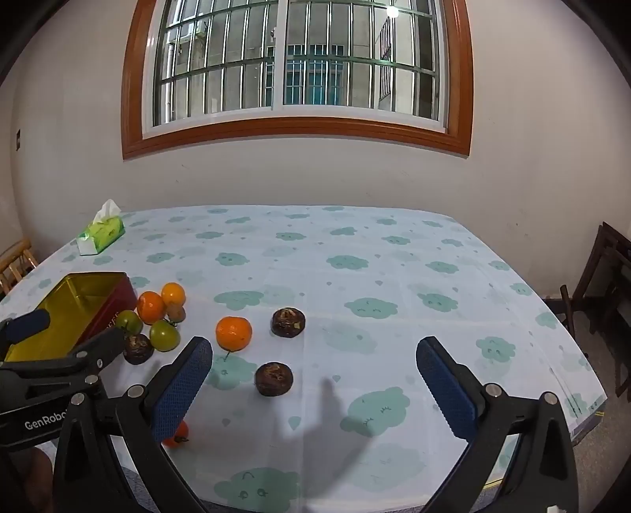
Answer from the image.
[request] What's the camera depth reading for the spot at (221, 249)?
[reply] 17.8 inches
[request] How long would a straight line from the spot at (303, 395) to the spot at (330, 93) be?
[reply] 43.0 inches
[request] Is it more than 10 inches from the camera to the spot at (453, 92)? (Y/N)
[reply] Y
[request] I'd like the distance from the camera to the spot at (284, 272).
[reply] 15.2 inches
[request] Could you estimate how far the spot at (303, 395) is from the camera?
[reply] 8.0 inches
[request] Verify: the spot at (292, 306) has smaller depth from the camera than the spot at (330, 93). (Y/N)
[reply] Y
